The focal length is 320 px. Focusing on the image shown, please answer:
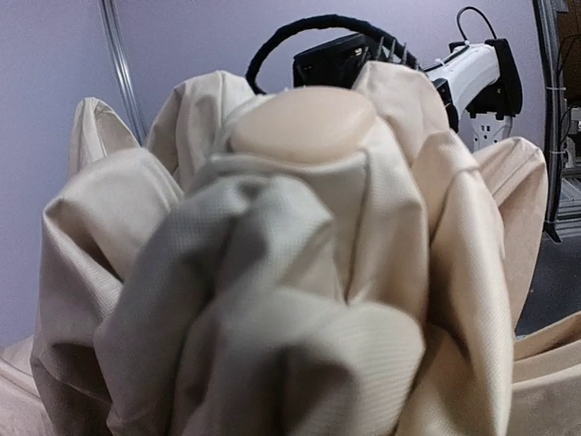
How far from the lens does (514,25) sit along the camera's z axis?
1.516 feet

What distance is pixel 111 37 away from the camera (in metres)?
0.672

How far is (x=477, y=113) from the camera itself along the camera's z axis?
0.414 m

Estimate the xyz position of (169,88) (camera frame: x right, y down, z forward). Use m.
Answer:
(-0.312, -0.333, 0.736)

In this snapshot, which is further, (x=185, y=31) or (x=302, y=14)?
(x=185, y=31)

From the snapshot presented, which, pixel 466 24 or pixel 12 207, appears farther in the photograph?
pixel 466 24

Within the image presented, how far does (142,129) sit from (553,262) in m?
1.077

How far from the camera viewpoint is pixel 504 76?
0.343m

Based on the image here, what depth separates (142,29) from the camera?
2.197ft

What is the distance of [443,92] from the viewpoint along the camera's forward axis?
0.879 feet

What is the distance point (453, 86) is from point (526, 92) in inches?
16.72

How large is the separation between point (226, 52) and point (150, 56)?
0.739 ft

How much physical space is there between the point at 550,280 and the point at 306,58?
25.02 inches

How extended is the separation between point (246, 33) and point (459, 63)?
0.489 m

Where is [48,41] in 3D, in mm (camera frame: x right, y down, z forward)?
(-536, -391, 487)

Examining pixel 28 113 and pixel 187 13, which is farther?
pixel 187 13

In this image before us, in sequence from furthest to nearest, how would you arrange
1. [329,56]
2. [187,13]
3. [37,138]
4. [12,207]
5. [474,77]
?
[187,13]
[37,138]
[12,207]
[474,77]
[329,56]

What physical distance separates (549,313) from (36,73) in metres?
1.111

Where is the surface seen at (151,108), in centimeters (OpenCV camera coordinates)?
(-37.9, -29.8, 77.8)

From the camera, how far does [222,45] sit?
65.2 centimetres

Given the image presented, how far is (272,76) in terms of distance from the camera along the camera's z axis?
2.165 feet

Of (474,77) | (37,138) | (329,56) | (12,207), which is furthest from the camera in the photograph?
(37,138)

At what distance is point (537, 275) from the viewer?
0.520 m
